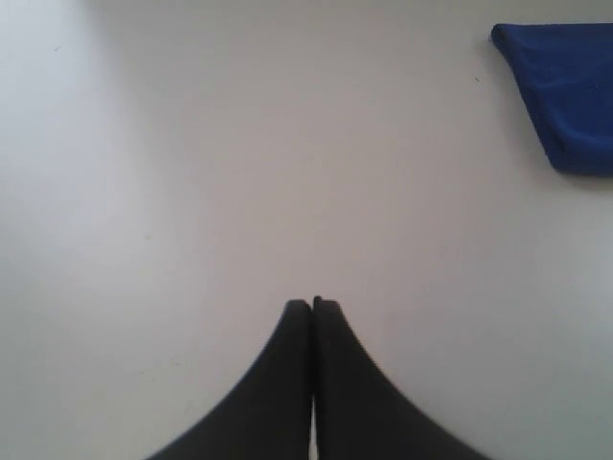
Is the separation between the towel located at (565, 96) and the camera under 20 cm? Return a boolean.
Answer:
false
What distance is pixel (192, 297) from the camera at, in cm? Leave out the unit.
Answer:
24.9
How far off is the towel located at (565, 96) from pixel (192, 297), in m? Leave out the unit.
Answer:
0.291
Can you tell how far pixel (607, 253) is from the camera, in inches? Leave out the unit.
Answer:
10.5
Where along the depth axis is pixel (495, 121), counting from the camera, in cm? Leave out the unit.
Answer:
35.0
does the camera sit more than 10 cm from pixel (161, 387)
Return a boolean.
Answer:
true
